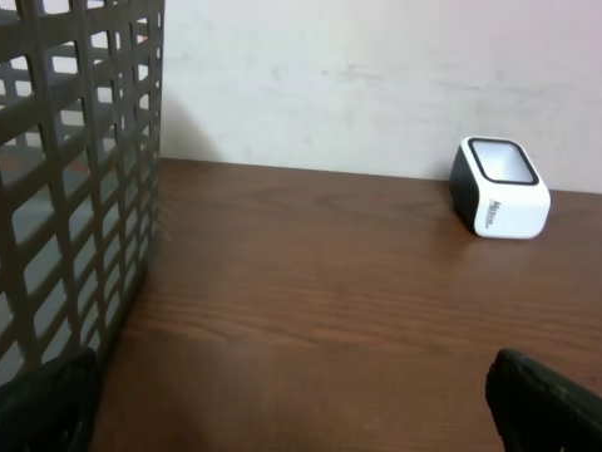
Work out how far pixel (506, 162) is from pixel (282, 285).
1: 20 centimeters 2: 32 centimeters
2: 32 centimeters
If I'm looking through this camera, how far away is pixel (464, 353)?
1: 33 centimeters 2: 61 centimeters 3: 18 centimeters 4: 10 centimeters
1: 33 centimeters
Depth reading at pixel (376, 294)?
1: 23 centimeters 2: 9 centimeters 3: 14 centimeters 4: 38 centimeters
4: 38 centimeters
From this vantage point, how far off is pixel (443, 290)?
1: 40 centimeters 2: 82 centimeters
1: 40 centimeters
